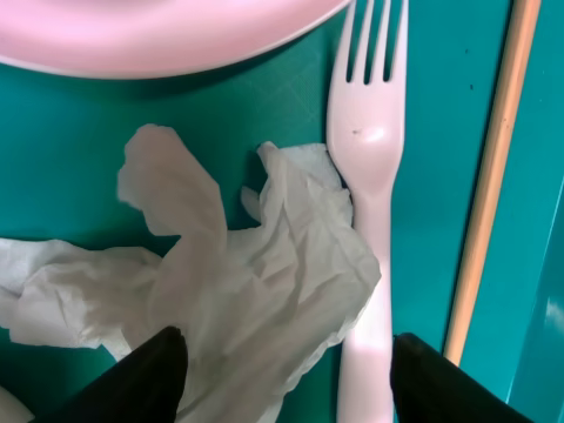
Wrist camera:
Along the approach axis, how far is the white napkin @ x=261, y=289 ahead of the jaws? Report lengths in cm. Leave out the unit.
0.9

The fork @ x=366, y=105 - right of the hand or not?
yes

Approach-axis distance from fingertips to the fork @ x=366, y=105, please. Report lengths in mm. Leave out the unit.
48

